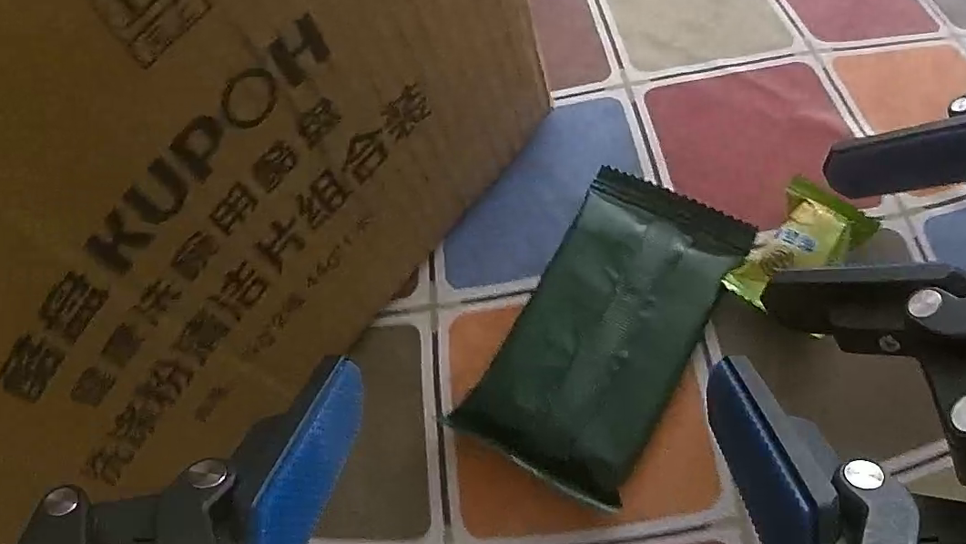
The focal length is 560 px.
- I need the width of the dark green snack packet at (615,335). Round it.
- 5 cm
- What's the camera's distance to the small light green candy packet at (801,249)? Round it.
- 14 cm
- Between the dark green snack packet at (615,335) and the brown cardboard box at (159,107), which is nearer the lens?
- the brown cardboard box
